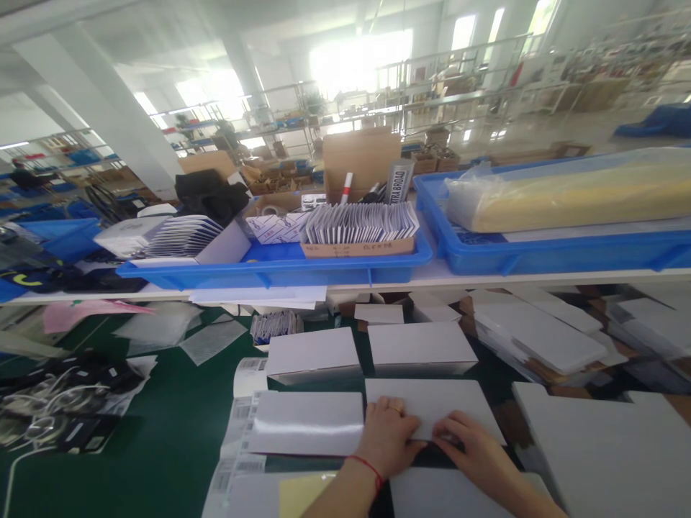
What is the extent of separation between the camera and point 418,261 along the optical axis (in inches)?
10.08

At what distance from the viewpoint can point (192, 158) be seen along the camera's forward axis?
1.401 ft

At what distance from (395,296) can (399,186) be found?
518mm

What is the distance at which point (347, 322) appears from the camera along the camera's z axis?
2.531 ft

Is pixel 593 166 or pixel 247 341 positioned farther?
pixel 247 341

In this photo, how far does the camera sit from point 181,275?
308 mm

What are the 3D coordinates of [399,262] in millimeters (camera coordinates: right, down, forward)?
(58, 5, 256)

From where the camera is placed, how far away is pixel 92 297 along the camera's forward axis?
16.44 inches

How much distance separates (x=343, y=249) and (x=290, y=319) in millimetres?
521

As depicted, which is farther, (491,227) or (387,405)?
(387,405)

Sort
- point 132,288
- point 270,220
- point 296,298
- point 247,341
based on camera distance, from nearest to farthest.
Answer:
point 296,298, point 270,220, point 132,288, point 247,341

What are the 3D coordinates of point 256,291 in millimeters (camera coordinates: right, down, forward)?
(-130, 62, 319)

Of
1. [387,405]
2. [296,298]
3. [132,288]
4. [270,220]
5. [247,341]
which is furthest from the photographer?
[247,341]

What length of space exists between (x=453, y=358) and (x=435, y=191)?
464mm

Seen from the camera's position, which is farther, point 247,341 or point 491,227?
point 247,341

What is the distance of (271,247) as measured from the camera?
1.463 feet

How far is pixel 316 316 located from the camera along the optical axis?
798 millimetres

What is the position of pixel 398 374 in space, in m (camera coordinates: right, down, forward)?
(0.138, 0.401, 0.605)

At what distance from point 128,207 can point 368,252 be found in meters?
1.84

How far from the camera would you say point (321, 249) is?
10.41 inches

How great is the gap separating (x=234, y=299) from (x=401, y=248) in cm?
25.0

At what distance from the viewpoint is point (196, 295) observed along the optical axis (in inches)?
13.42

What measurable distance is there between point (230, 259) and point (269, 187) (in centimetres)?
383.4
